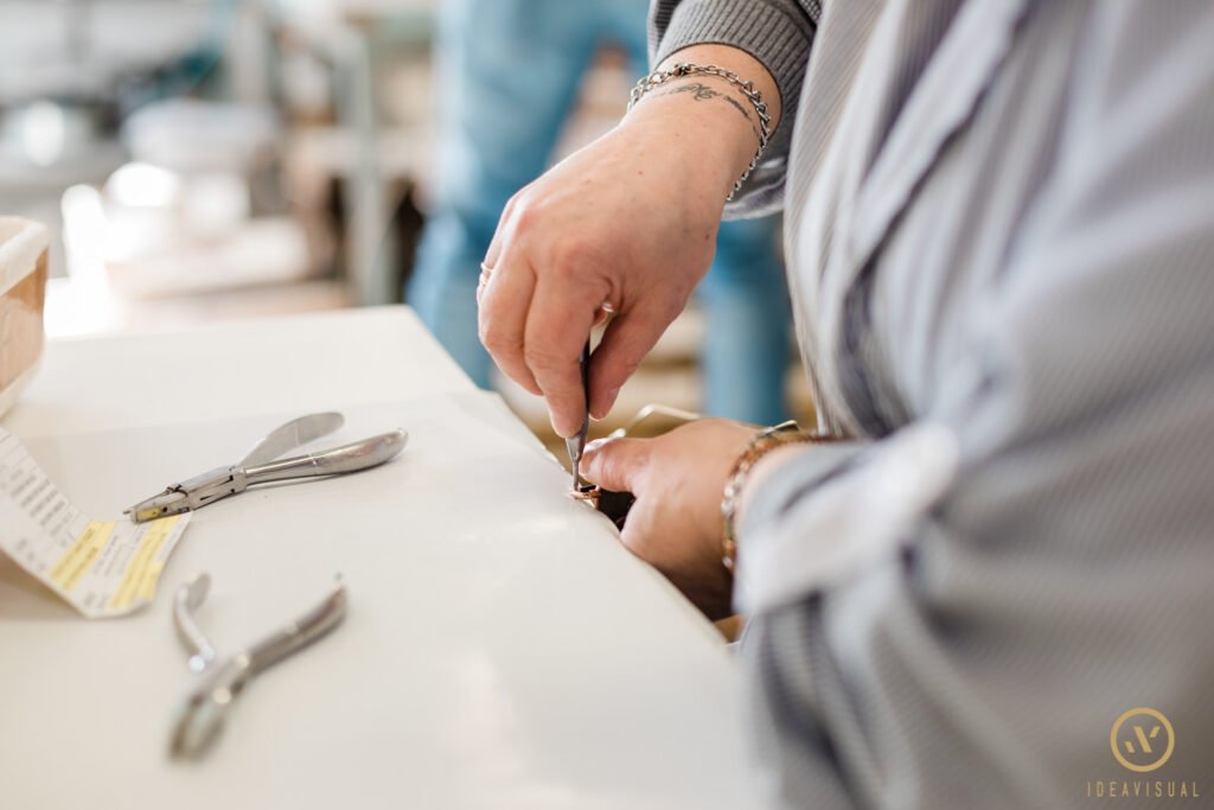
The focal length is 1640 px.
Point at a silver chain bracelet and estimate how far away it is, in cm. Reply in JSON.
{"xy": [730, 80], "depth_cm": 74.3}
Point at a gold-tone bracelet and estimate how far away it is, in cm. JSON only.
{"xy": [743, 474], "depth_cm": 60.5}
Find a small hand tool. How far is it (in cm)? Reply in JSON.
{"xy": [273, 469], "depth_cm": 70.7}
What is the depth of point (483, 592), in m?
0.625
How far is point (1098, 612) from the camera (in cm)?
48.1
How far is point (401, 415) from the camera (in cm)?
78.6
